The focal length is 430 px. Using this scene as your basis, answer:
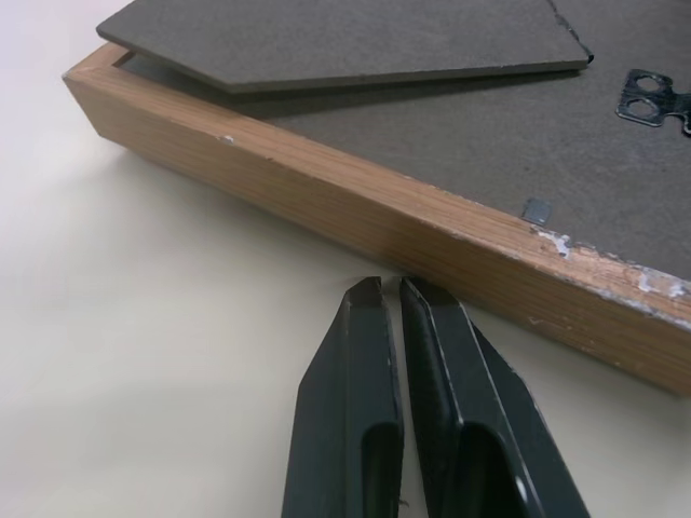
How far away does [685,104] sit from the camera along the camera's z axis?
0.103 m

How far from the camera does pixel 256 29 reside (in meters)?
0.098

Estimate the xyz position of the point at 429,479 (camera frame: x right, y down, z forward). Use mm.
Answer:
(13, 35, 67)

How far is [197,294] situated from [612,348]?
9.1cm

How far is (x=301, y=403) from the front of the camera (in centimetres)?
6.4

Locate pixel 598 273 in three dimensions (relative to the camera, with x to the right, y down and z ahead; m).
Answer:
(0.044, 0.002, 0.074)

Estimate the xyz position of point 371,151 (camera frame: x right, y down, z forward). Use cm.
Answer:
(0.6, -2.5, 9.6)

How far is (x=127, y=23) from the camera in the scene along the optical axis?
95 millimetres

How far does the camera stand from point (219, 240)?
0.364 feet

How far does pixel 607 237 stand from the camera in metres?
0.087

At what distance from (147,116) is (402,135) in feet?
0.189

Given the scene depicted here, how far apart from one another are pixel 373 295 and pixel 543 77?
0.259 ft

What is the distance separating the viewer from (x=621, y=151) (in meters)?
0.098

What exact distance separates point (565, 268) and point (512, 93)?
0.057m

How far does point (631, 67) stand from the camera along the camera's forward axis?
113 millimetres

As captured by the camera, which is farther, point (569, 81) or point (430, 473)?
point (569, 81)

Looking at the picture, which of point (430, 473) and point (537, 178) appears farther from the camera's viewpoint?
point (537, 178)

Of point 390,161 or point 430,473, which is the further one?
point 390,161

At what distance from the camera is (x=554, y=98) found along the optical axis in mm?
108

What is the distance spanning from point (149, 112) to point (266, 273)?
4.5cm

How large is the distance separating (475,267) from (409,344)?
0.020m
